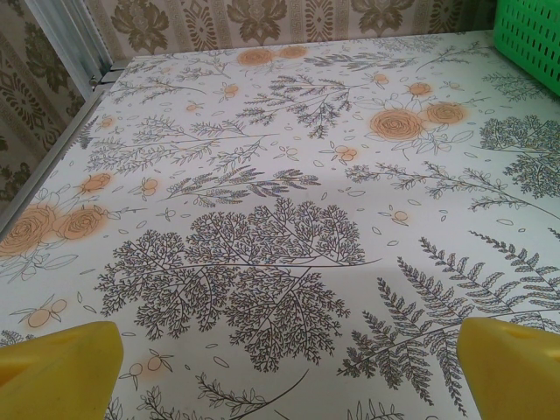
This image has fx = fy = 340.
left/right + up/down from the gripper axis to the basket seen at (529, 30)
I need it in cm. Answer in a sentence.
The sideways and vertical offset from the gripper's axis to the basket seen at (529, 30) is 19.8 cm right and 8.4 cm up.
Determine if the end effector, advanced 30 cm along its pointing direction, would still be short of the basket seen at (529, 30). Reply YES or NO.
NO.
